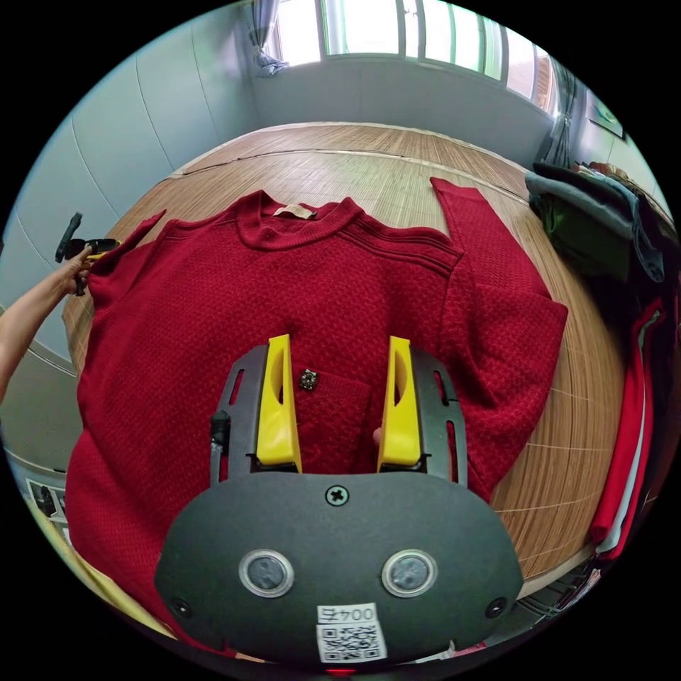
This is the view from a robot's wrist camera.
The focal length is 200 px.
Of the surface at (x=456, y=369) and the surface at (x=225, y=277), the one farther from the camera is the surface at (x=225, y=277).
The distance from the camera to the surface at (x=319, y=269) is 195 millimeters.
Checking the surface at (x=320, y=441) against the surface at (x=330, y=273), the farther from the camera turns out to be the surface at (x=330, y=273).
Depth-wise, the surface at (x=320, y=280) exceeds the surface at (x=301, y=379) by 40 millimeters.
